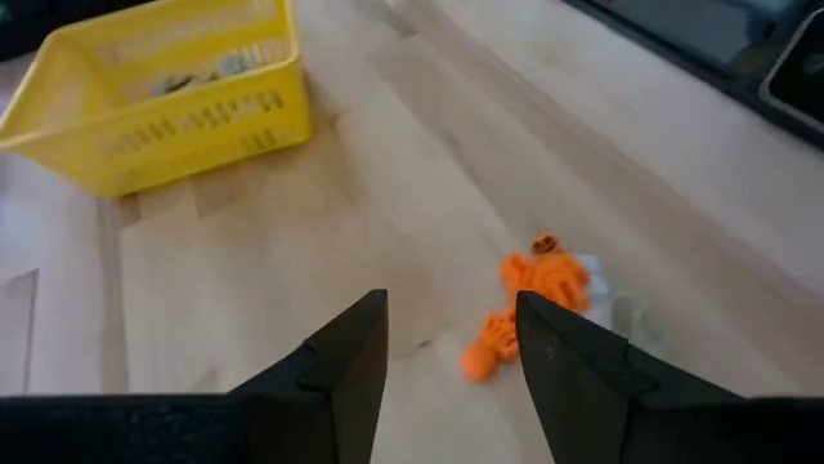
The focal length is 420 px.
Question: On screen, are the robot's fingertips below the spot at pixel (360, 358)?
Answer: No.

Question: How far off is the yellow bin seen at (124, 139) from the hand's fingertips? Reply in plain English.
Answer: Around 19.7 cm, I'd say.

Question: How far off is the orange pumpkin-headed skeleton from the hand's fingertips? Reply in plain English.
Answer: Around 5.7 cm, I'd say.

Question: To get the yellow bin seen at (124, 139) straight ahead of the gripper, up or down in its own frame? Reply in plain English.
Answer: Move up.

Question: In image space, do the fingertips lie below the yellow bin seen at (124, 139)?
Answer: Yes.

